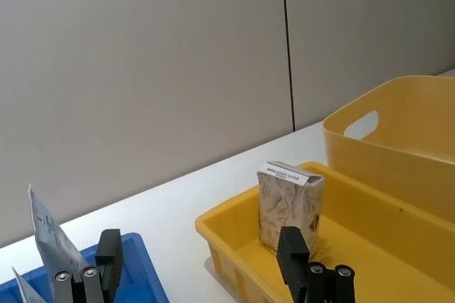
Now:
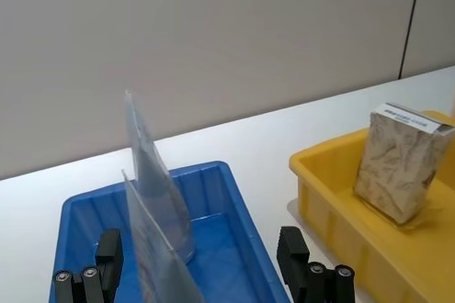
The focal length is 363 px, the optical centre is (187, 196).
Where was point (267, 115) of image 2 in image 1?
[181, 178]
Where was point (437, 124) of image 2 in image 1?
[306, 177]
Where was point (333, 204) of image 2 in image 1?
[233, 260]
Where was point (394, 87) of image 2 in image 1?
[289, 139]
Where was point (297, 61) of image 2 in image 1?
[199, 127]
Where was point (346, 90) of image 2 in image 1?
[250, 146]
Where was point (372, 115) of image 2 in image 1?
[258, 173]
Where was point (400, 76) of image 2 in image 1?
[293, 129]
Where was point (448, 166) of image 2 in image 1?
[333, 207]
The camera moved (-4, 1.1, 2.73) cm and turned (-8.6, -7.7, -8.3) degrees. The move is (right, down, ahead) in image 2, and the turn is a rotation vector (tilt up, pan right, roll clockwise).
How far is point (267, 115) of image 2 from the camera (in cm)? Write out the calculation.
Same point in image 1: (181, 178)
Lens distortion: small
Without the rotation = (181, 178) rotated by (8.6, 7.7, 8.3) degrees = (237, 125)
Shift in x = 237 - 267 = -30 px
Pixels from centre = 237 - 187 = 50 px
Depth = (focal length · move right - pixels from centre · move ahead) / shift = (363 · (-4) - 50 · 2.73) / (-30) = (-1452 - 136.5) / (-30) = -1588.5 / (-30) = 53.0 cm
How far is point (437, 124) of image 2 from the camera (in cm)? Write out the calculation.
Same point in image 1: (306, 177)
Lens distortion: small
Without the rotation = (306, 177) rotated by (8.6, 7.7, 8.3) degrees = (371, 142)
Shift in x = 371 - 437 = -66 px
Pixels from centre = 371 - 187 = 184 px
Depth = (focal length · move right - pixels from centre · move ahead) / shift = (363 · (-4) - 184 · 2.73) / (-66) = (-1452 - 502.32) / (-66) = -1954.32 / (-66) = 29.6 cm
